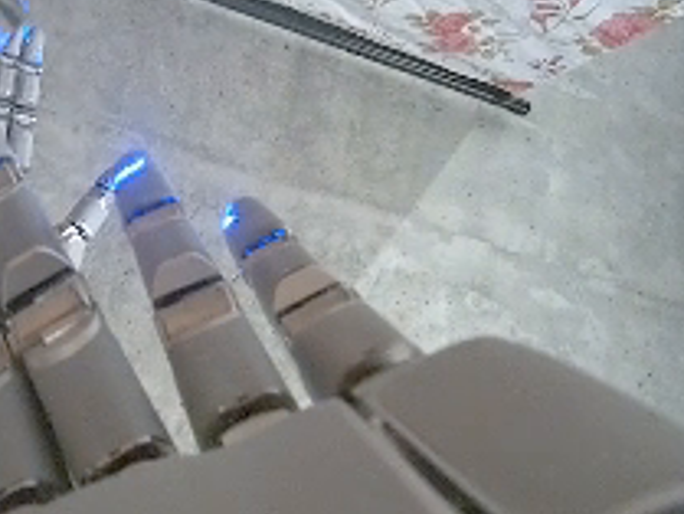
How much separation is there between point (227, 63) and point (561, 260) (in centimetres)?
61.5

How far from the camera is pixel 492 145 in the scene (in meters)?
1.290

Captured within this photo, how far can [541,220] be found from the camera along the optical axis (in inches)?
51.96

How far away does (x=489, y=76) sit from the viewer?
3.889ft

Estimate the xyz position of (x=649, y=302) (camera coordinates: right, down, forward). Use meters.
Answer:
(0.466, 0.073, 1.400)

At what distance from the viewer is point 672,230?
144.5 centimetres

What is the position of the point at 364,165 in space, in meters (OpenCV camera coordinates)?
(0.020, -0.126, 1.172)

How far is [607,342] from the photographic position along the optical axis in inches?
53.15

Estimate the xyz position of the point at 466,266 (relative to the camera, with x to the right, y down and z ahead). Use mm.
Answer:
(171, 16, 1239)

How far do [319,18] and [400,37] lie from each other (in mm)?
117

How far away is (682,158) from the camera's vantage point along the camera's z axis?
1.478m

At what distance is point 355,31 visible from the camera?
1098 mm

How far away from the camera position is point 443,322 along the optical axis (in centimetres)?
120.5

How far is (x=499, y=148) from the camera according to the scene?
1296 mm
